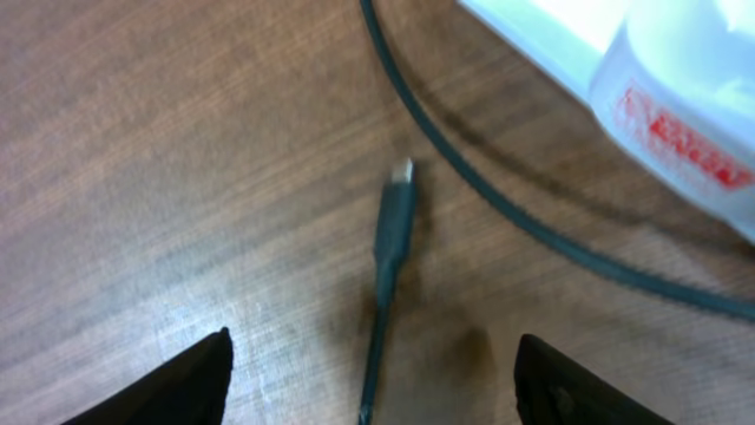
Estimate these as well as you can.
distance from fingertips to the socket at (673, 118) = 7.8 cm.
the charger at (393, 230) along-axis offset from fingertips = 3.1 cm.
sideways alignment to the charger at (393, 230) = Right by 0.6 cm.
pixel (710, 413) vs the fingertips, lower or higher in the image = Lower.
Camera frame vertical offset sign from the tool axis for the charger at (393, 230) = Up.
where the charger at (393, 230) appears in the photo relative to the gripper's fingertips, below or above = Above.
